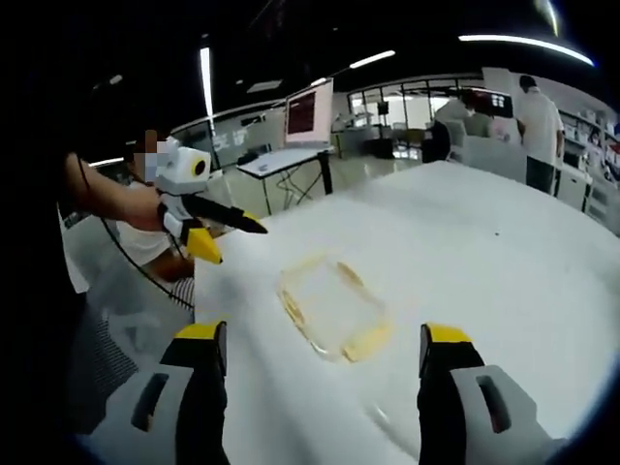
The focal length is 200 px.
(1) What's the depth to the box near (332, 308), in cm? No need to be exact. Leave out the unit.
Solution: 27
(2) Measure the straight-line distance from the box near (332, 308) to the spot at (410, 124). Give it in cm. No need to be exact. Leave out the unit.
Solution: 528
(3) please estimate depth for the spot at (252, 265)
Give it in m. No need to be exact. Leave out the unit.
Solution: 0.40
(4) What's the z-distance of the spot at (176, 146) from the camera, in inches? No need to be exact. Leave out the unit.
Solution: 9
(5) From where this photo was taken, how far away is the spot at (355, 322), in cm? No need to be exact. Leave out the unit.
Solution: 25
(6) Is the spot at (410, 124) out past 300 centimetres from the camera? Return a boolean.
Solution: true
